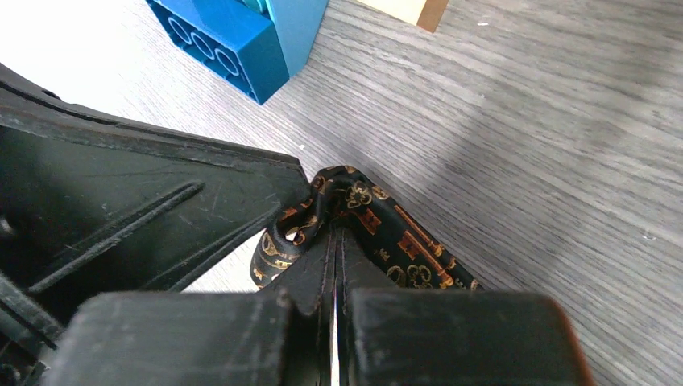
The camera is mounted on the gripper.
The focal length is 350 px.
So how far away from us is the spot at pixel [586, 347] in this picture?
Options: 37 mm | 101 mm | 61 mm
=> 101 mm
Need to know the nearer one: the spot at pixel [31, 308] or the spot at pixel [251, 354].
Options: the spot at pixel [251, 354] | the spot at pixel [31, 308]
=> the spot at pixel [251, 354]
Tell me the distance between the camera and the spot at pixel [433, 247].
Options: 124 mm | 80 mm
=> 124 mm
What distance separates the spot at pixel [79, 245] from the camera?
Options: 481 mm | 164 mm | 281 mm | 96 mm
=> 96 mm
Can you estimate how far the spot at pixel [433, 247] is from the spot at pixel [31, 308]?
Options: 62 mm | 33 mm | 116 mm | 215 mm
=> 116 mm
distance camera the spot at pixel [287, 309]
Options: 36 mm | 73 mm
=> 36 mm
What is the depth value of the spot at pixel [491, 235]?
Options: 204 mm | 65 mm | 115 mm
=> 115 mm
